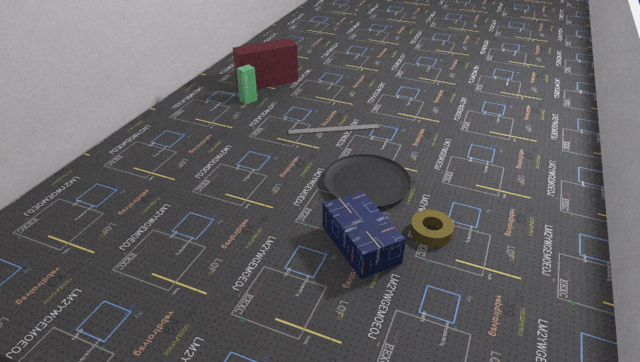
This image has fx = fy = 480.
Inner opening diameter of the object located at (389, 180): 15.4 centimetres
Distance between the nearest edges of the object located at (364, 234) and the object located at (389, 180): 0.8 centimetres
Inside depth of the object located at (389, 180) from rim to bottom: 0.8 centimetres
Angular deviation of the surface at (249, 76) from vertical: 0 deg
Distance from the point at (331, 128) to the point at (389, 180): 20.6 centimetres
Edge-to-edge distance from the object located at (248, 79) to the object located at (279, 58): 2.9 centimetres
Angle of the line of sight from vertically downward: 53 deg
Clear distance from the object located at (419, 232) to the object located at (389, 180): 4.6 centimetres
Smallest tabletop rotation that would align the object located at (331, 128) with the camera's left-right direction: 8 deg
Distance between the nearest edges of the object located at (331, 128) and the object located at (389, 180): 10.5 centimetres
